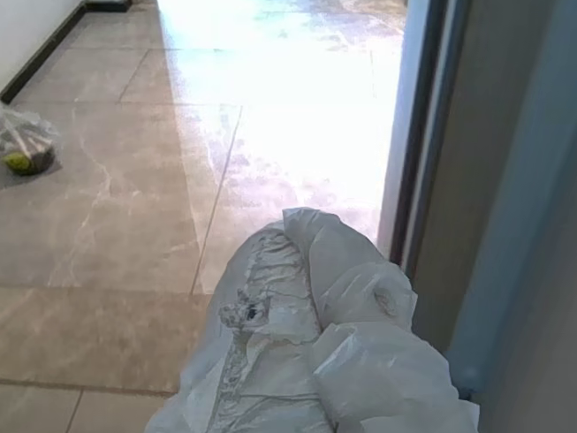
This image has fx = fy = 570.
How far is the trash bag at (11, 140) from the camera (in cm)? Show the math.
Real size: about 15.6 cm
Edge pixels: (0, 161), (27, 112)
Size in pixels = sqrt((27 - 0)^2 + (161 - 112)^2) = 56 px
Depth = focal length * real size / size in pixels = 570 * 15.6 / 56 = 158.8 cm
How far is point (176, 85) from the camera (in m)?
1.921
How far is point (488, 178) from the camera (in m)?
0.654
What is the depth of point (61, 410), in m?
1.038
